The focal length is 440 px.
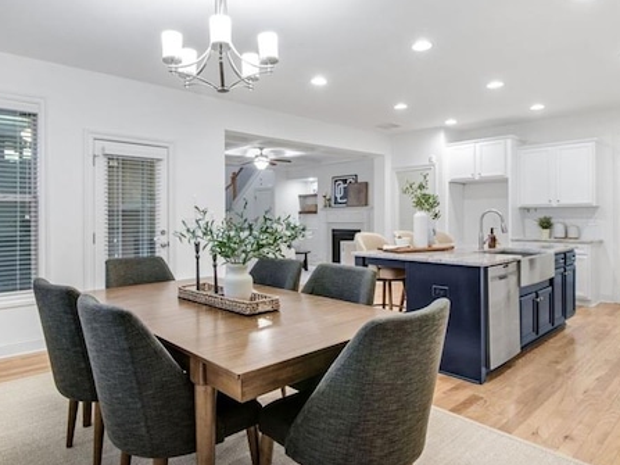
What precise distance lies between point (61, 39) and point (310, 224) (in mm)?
7086

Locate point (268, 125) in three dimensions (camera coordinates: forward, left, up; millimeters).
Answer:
(5538, 541, 1362)

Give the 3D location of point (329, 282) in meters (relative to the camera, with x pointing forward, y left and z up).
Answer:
(2.44, -0.10, -0.28)

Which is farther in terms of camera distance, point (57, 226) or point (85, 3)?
point (57, 226)

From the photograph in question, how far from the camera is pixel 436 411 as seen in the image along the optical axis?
2.64 m

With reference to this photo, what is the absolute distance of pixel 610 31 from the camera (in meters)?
3.34

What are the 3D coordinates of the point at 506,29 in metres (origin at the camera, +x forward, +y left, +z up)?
(3.27, -1.43, 1.48)

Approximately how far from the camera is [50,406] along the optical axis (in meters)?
2.59

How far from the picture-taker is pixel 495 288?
10.2 feet

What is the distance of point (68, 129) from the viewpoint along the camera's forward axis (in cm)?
381

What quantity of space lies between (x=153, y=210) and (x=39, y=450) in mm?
2698

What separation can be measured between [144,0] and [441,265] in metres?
2.65

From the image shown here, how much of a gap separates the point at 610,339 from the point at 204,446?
167 inches

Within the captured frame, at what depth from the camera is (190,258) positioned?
468 cm

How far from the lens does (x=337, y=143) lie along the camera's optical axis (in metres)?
6.53

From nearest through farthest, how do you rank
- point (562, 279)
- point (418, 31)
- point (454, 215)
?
1. point (418, 31)
2. point (562, 279)
3. point (454, 215)

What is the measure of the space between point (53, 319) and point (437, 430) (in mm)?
2003

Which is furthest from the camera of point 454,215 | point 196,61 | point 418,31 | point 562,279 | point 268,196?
point 268,196

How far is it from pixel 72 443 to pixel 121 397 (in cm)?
111

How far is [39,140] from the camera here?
144 inches

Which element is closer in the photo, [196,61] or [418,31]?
[196,61]

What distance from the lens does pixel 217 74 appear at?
419 centimetres

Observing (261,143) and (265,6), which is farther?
(261,143)
